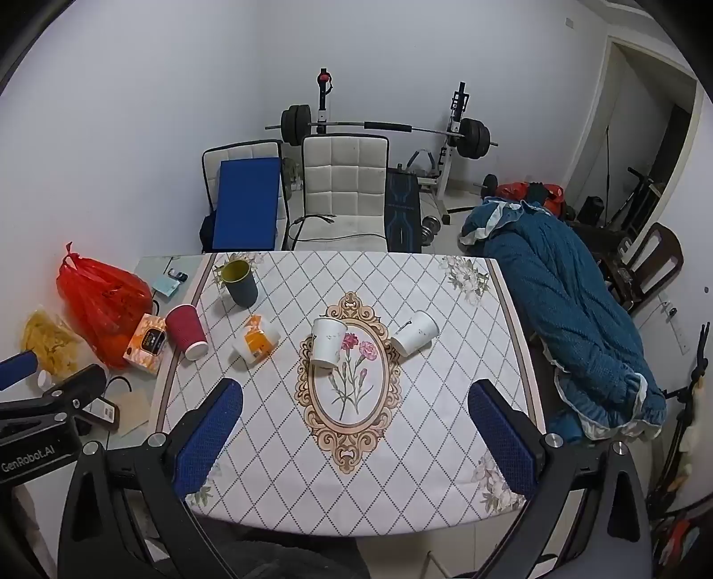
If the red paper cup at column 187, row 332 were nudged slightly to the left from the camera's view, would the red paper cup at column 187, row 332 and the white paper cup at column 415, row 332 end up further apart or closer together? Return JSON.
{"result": "further apart"}
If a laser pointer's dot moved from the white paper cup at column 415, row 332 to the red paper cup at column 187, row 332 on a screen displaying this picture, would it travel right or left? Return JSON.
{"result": "left"}
